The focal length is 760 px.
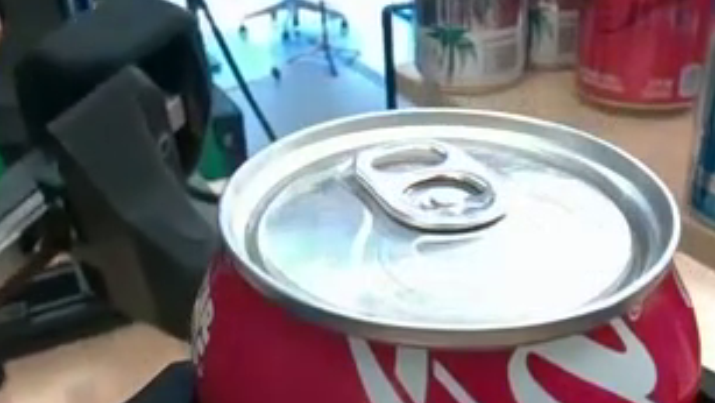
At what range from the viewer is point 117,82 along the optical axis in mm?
172

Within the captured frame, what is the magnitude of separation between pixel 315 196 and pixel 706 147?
188 mm

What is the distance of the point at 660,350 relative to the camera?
8.2cm

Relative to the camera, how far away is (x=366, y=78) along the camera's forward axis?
3692mm

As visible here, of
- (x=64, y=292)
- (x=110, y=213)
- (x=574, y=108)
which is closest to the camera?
(x=110, y=213)

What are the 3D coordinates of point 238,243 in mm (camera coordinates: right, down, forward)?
(-14, 5, 88)

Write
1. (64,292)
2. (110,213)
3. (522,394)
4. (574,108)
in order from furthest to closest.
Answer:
(64,292) > (574,108) > (110,213) > (522,394)

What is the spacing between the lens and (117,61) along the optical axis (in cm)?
18.0

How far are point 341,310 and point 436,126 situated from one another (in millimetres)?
45

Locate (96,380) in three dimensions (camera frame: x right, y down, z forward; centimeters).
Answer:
(-15.1, 10.4, 43.7)

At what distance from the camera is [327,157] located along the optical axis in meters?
0.10

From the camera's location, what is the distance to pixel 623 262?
0.279 feet

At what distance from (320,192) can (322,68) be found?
12.456ft

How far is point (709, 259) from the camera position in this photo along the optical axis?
0.823ft

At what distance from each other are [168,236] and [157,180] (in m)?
0.01

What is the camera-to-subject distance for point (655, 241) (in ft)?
0.29

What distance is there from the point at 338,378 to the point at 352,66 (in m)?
3.82

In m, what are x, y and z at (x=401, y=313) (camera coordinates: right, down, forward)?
(0.005, 0.012, 0.077)

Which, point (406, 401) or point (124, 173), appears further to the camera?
point (124, 173)

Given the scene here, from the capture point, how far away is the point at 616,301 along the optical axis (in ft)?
0.26

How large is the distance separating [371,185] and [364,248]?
0.01 m

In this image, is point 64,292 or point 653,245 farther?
point 64,292

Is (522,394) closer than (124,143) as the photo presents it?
Yes
